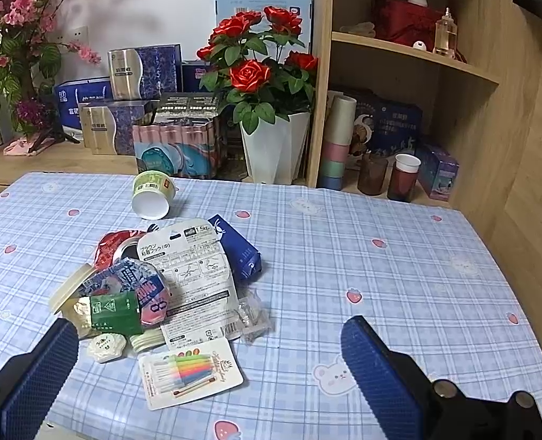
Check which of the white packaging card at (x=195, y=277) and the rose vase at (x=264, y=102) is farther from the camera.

The rose vase is further.

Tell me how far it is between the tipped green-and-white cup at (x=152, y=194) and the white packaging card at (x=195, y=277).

They're about 22.9 cm apart.

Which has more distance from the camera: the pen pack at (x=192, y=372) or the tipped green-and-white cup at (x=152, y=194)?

The tipped green-and-white cup is the farther one.

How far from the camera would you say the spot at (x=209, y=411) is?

Depth: 30.6 cm.

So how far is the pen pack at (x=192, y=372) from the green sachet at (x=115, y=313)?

Close to 11.7 cm.

